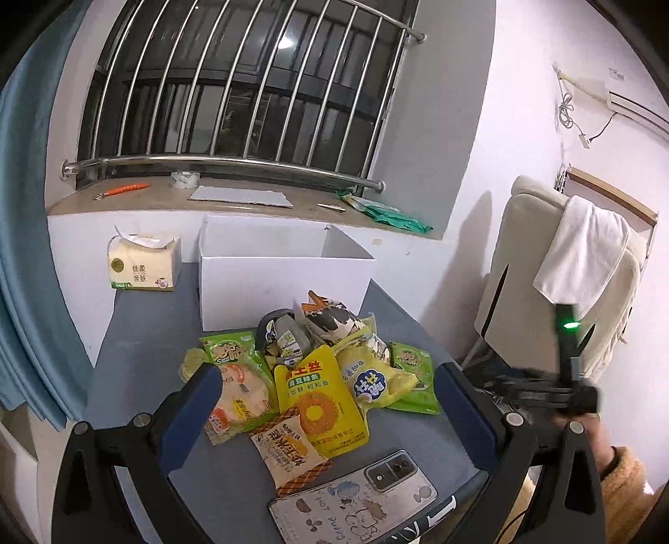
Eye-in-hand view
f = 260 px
Euclidean distance pixel (255, 196) to pixel (281, 72) (mm) ... 594
pixel (447, 237) depth estimate (mm) ... 810
foreground pick, pixel (255, 196) vs pixel (352, 441) ... pixel (352, 441)
pixel (150, 363) depth (mm) ... 258
estimated depth of pixel (504, 199) (mm) ... 839
3D distance between pixel (150, 363) and pixel (352, 441) (mm) ... 256
pixel (343, 334) depth estimate (mm) ... 317
pixel (281, 72) depth value (mm) ... 727
